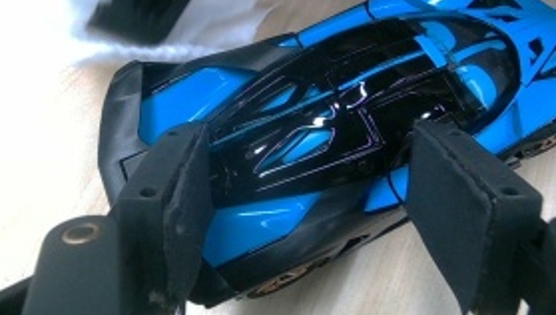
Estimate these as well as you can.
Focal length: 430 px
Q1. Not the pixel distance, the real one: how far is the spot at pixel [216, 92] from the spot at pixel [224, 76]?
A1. Between the spot at pixel [216, 92] and the spot at pixel [224, 76], the distance is 0.5 cm.

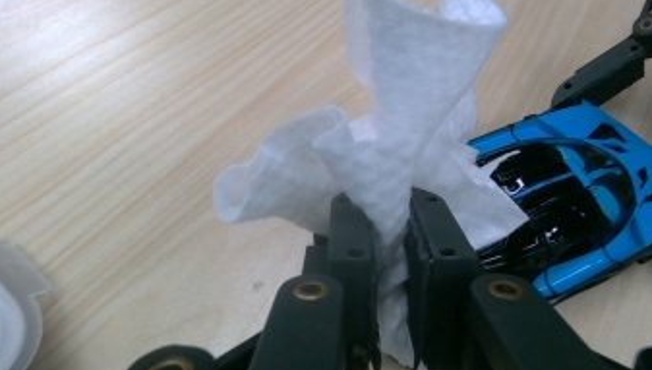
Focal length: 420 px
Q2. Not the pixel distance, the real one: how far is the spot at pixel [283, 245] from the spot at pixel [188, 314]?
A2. Between the spot at pixel [283, 245] and the spot at pixel [188, 314], the distance is 3.9 cm.

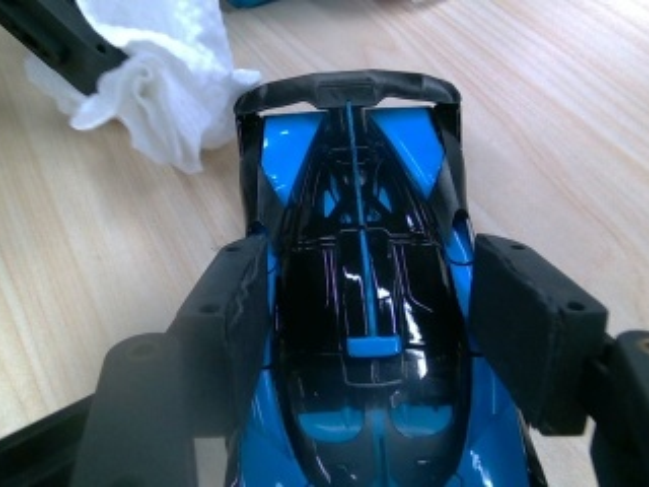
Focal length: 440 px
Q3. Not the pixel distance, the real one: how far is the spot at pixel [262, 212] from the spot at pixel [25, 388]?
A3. Between the spot at pixel [262, 212] and the spot at pixel [25, 388], the distance is 8.9 cm.

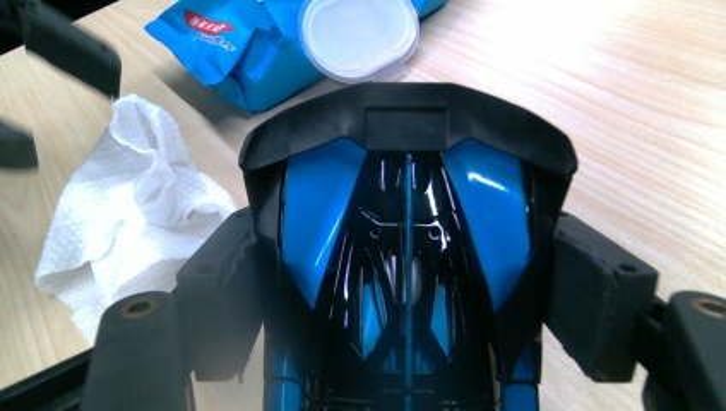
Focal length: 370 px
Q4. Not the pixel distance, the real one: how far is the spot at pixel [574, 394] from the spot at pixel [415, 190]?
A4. Between the spot at pixel [574, 394] and the spot at pixel [415, 190], the distance is 11.2 cm.

